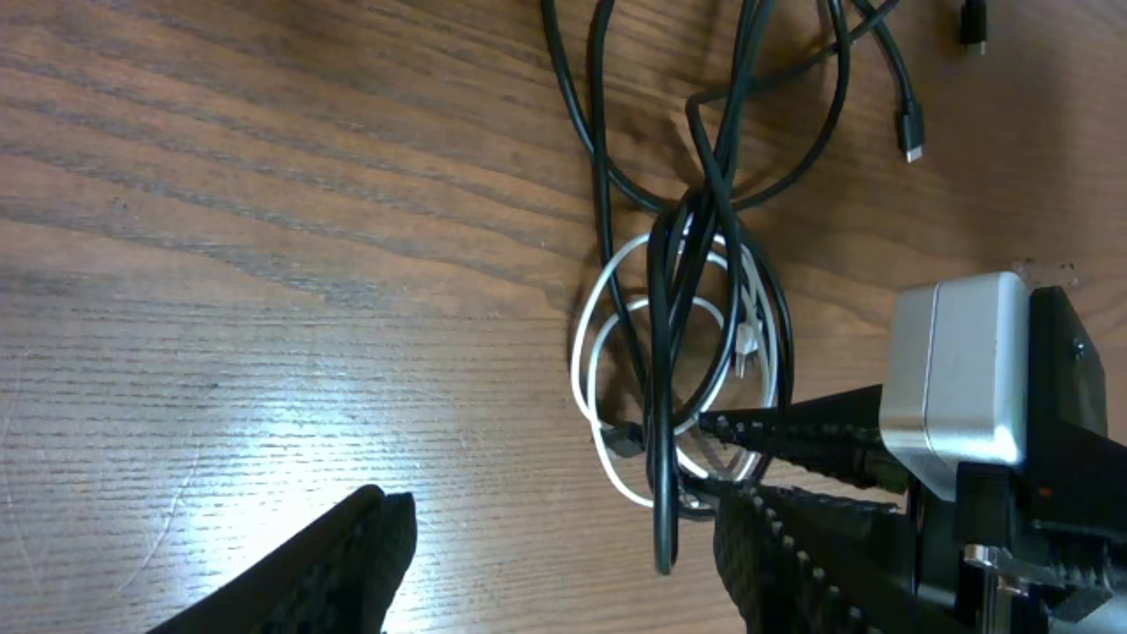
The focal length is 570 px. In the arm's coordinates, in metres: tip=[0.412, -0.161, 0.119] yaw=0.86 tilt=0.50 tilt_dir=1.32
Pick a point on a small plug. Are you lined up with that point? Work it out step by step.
Small plug: pixel (909, 131)
Where the gripper would land: (409, 335)
Offset right in the image ≈ 0.242 m
Offset up in the image ≈ 0.079 m
Image right, in the arm's axes = (cos(yaw), sin(yaw)) = (cos(0.86), sin(0.86)) = (0.652, 0.758)
Image up, in the arm's axes = (-sin(yaw), cos(yaw)) = (-0.758, 0.652)
Move = offset right × image right + offset up × image up = 0.242 × (0.652, 0.758) + 0.079 × (-0.758, 0.652) = (0.098, 0.235) m
New position = tip + move = (0.412, -0.161) + (0.098, 0.235) = (0.510, 0.074) m
Length of the move = √(0.098² + 0.235²) = 0.255 m
Lined up (within 0.02 m)? 0.255 ≥ 0.02, so no
